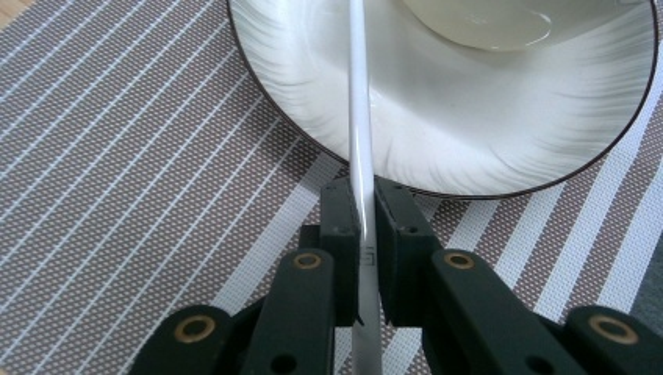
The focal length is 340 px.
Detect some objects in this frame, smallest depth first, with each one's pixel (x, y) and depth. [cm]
striped woven placemat: [146, 175]; 14.4 cm
white plate: [449, 117]; 15.3 cm

